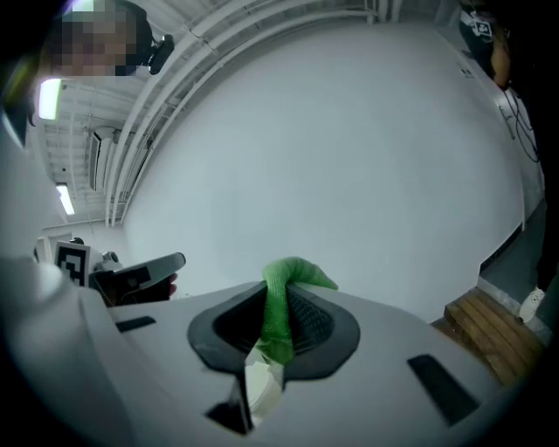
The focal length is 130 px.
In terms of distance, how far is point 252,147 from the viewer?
78.4cm

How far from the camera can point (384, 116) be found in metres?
0.491

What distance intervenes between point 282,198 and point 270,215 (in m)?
0.125

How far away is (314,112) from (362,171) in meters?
0.436

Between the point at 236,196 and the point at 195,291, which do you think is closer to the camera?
the point at 236,196

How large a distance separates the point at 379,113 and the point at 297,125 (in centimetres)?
47.8

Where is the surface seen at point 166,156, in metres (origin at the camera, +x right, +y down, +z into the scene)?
(-1.326, -0.736, 1.194)

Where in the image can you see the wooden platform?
(489,327)

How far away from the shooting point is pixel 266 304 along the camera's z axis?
9.2 centimetres

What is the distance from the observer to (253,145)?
0.781m

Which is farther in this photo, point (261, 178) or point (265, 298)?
point (261, 178)

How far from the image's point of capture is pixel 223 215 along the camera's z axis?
92.5cm

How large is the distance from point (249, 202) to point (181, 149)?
102.9cm

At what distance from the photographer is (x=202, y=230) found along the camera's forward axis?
1.033m

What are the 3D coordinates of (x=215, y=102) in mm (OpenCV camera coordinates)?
(-556, -1026, 868)

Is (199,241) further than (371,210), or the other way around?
(199,241)

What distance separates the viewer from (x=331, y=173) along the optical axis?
2.098ft

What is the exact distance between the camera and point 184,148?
1047 mm
